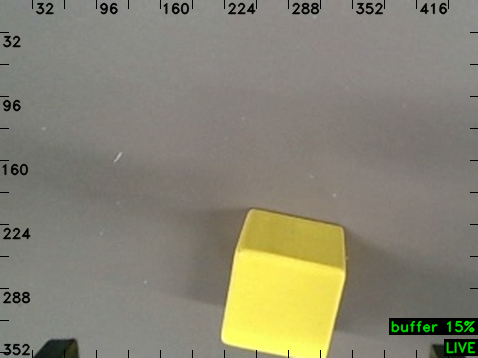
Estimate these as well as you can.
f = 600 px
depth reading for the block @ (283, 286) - 10.3 inches
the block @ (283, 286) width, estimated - 2.0 inches
